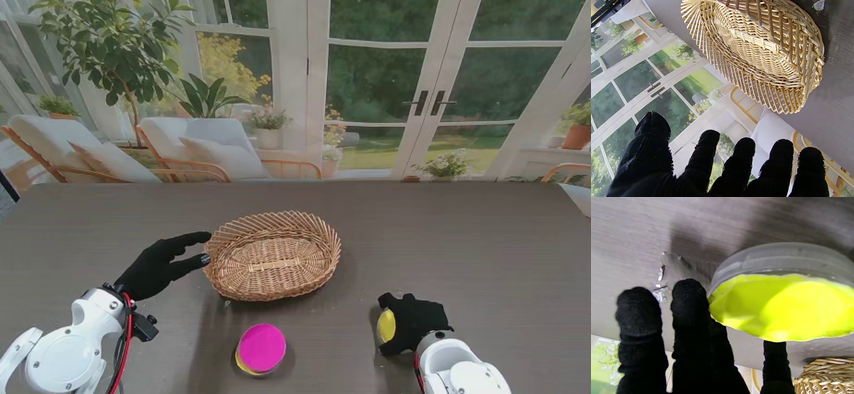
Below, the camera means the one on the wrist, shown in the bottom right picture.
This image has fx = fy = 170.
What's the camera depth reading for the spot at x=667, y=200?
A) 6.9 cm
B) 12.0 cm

A

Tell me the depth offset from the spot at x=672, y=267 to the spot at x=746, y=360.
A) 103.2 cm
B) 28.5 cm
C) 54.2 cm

B

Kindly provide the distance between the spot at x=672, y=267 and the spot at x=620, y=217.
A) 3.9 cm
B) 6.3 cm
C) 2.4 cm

A

